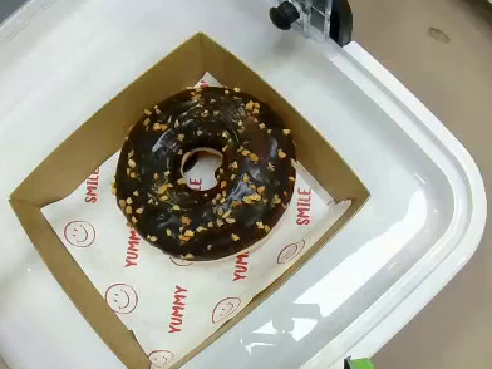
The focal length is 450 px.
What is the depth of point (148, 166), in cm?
22.3
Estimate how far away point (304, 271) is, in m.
0.235
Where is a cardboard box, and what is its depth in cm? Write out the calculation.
Location: (97, 138)
Endpoints: (71, 298), (294, 109)
Apparent size = sqrt((294 - 71)**2 + (298 - 109)**2) = 292 px
Actual size ~ 15.3 cm
Depth = focal length * actual size / apparent size = 450 * 15.3 / 292 = 23.6 cm
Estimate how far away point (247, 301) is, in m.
0.237
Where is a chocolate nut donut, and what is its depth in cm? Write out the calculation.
Location: (208, 225)
Endpoints: (164, 251), (248, 94)
Apparent size = sqrt((248 - 164)**2 + (251 - 94)**2) = 178 px
Actual size ~ 8.9 cm
Depth = focal length * actual size / apparent size = 450 * 8.9 / 178 = 22.5 cm
